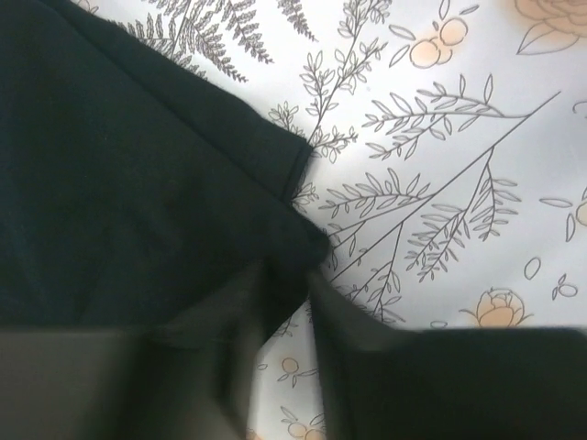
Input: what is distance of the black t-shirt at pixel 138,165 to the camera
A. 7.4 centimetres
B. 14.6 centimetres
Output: B
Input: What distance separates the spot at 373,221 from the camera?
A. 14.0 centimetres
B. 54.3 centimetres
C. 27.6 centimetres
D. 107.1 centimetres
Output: A
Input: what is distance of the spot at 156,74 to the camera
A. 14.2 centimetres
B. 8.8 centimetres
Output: A
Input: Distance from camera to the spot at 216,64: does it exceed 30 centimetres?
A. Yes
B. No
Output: B
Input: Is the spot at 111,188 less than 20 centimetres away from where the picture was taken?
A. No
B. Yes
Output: B
